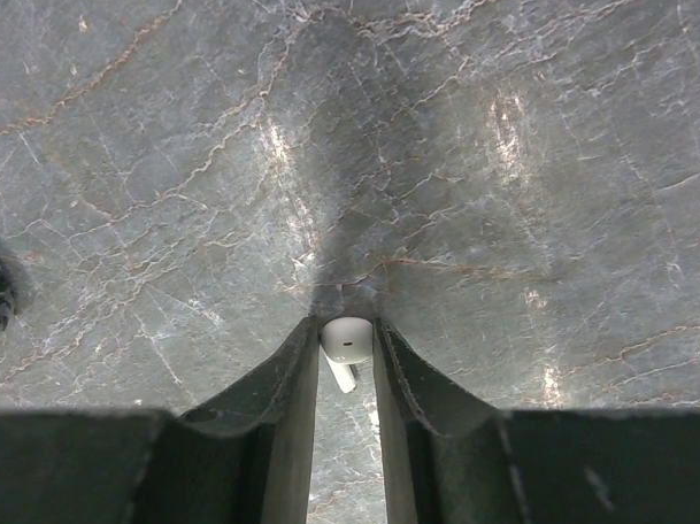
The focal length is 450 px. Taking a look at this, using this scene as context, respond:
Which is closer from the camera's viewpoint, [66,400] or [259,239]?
[259,239]

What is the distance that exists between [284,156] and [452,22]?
0.056m

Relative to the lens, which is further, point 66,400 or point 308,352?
point 66,400

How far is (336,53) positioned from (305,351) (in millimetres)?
78

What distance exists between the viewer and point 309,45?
11.7 centimetres

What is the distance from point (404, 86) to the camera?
0.389ft

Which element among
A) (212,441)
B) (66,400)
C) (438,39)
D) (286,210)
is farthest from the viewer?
(66,400)

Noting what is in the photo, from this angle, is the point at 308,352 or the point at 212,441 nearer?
the point at 212,441

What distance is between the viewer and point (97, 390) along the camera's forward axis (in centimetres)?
17.9

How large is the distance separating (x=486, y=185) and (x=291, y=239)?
61 mm

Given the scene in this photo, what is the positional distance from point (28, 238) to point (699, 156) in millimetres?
206

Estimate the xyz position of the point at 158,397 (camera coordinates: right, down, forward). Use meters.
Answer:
(-0.076, 0.054, 0.177)

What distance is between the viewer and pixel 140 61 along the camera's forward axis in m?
0.123

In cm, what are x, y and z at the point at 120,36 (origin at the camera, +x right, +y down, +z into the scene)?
(-6.2, -6.1, 12.1)

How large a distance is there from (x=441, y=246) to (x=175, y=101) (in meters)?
0.088

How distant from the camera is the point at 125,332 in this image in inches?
6.49

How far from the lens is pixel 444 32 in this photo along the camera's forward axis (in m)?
0.112

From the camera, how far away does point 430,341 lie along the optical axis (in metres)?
0.152

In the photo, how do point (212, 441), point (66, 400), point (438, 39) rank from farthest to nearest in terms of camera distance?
point (66, 400)
point (438, 39)
point (212, 441)

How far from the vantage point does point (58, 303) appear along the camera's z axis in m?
0.163

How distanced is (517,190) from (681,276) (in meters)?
0.057

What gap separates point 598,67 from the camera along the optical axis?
0.112m

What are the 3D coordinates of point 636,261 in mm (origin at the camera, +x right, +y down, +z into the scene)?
(85, 0, 132)
